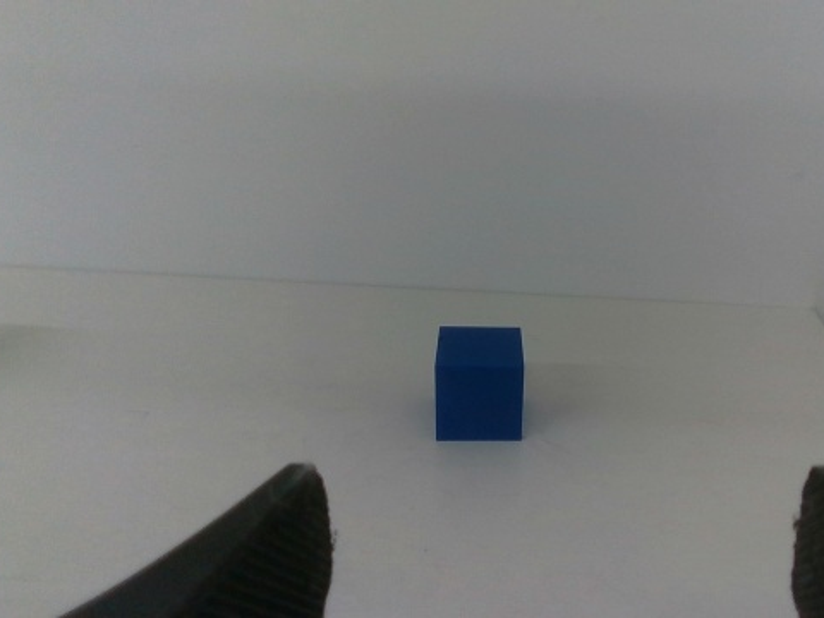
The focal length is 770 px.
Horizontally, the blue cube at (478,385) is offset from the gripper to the left.
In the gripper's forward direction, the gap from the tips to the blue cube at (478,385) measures 29.4 cm.
